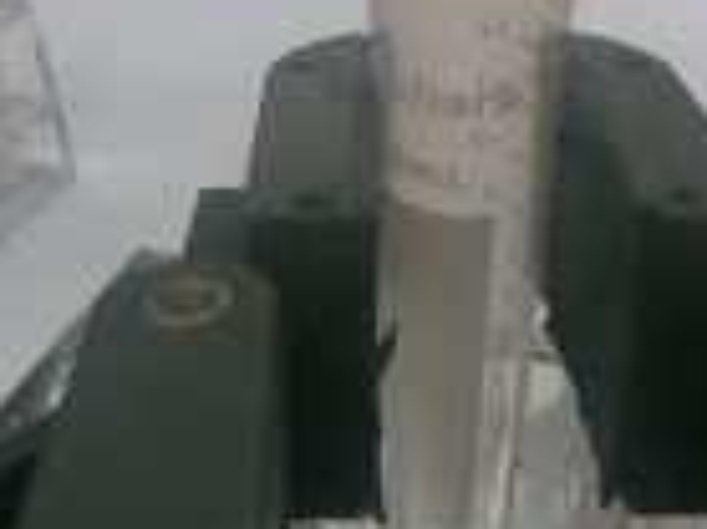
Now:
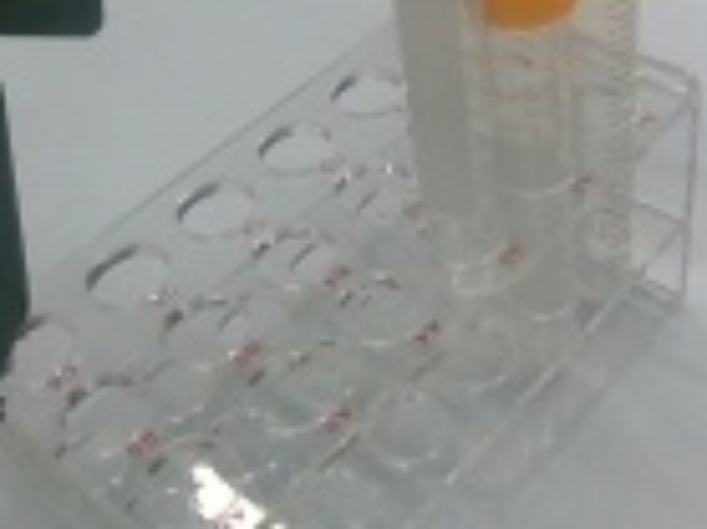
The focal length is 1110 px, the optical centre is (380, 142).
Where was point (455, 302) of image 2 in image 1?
out of view
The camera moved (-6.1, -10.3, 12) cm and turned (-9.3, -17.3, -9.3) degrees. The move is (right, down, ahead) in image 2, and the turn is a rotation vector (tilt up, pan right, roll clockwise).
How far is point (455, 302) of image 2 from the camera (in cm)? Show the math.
Same point in image 1: out of view, so can't triangulate
Depth by eye: about 20.7 cm
